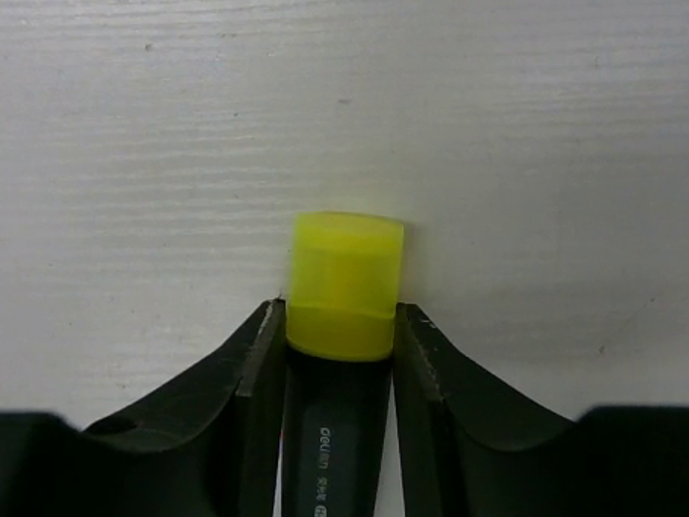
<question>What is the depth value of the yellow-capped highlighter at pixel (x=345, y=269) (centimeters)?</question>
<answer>13.6 cm or so.</answer>
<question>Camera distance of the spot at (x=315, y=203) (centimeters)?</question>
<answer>14.8 cm, roughly.</answer>
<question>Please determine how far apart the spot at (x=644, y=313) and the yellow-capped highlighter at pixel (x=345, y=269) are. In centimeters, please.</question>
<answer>Straight line: 7.7 cm.</answer>
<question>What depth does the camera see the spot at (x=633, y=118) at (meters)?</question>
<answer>0.137 m from the camera.</answer>
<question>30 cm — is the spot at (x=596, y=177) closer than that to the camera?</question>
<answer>Yes.</answer>
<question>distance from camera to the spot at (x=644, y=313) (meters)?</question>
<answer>Roughly 0.150 m from the viewpoint.</answer>
